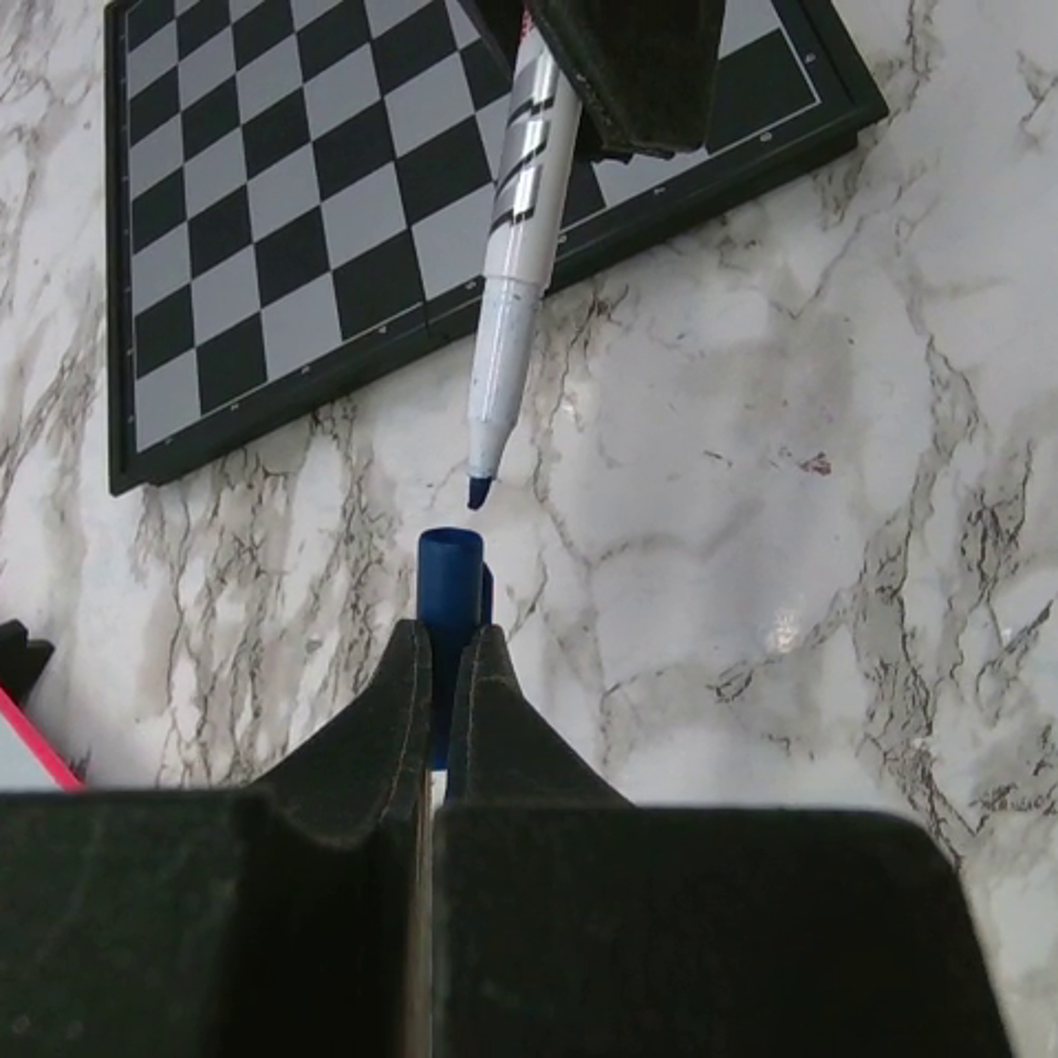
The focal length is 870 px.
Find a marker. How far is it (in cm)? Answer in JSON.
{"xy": [538, 148], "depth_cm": 11.8}
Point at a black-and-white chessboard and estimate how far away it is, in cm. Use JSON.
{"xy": [303, 144], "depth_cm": 36.8}
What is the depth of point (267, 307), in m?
0.349
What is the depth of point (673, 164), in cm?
28.0
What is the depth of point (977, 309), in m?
0.244
